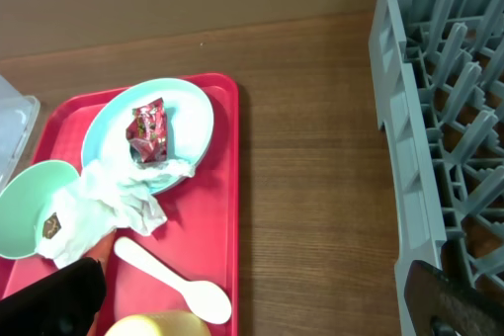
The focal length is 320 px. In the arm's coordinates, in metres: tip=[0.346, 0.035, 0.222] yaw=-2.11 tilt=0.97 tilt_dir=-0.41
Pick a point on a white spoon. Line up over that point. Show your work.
White spoon: at (208, 300)
Spot straight below the gripper: (300, 322)
Error right in the picture ≈ -0.085 m
Error up in the picture ≈ 0.019 m
Picture right, in the arm's axes = (cos(yaw), sin(yaw)) = (cos(-2.11), sin(-2.11)) = (-0.513, -0.858)
Picture up, in the arm's axes = (-sin(yaw), cos(yaw)) = (0.858, -0.513)
Move = error right × picture right + error up × picture up = -0.085 × (-0.513, -0.858) + 0.019 × (0.858, -0.513) = (0.060, 0.063) m
Goal = tip + move = (0.346, 0.035) + (0.060, 0.063) = (0.406, 0.098) m
Length of the move = √(0.060² + 0.063²) = 0.087 m
Lined up before the move (within 0.02 m)? 0.087 ≥ 0.02, so no
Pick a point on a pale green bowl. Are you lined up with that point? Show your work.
Pale green bowl: at (21, 211)
Spot straight below the gripper: (300, 322)
Error right in the picture ≈ -0.333 m
Error up in the picture ≈ 0.121 m
Picture right, in the arm's axes = (cos(yaw), sin(yaw)) = (cos(-2.11), sin(-2.11)) = (-0.513, -0.858)
Picture up, in the arm's axes = (-sin(yaw), cos(yaw)) = (0.858, -0.513)
Move = error right × picture right + error up × picture up = -0.333 × (-0.513, -0.858) + 0.121 × (0.858, -0.513) = (0.275, 0.224) m
Goal = tip + move = (0.346, 0.035) + (0.275, 0.224) = (0.621, 0.259) m
Length of the move = √(0.275² + 0.224²) = 0.355 m
Lined up (within 0.02 m)? 0.355 ≥ 0.02, so no
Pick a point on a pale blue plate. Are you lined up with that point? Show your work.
Pale blue plate: at (188, 104)
Spot straight below the gripper: (300, 322)
Error right in the picture ≈ -0.131 m
Error up in the picture ≈ 0.266 m
Picture right, in the arm's axes = (cos(yaw), sin(yaw)) = (cos(-2.11), sin(-2.11)) = (-0.513, -0.858)
Picture up, in the arm's axes = (-sin(yaw), cos(yaw)) = (0.858, -0.513)
Move = error right × picture right + error up × picture up = -0.131 × (-0.513, -0.858) + 0.266 × (0.858, -0.513) = (0.295, -0.024) m
Goal = tip + move = (0.346, 0.035) + (0.295, -0.024) = (0.641, 0.011) m
Length of the move = √(0.295² + (-0.024)²) = 0.296 m
Lined up (within 0.02 m)? 0.296 ≥ 0.02, so no
